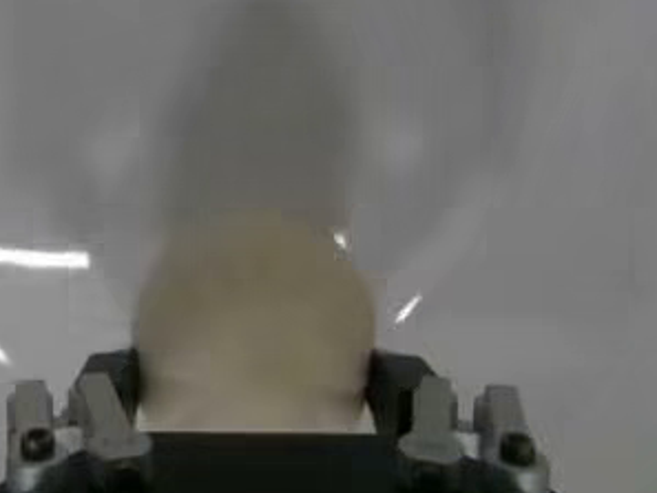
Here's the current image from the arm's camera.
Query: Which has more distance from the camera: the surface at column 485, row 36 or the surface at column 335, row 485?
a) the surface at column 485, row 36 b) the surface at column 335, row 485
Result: a)
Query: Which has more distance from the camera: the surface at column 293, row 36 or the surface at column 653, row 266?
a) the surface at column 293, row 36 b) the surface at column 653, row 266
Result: b)
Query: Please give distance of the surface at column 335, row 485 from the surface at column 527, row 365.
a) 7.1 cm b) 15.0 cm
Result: b)
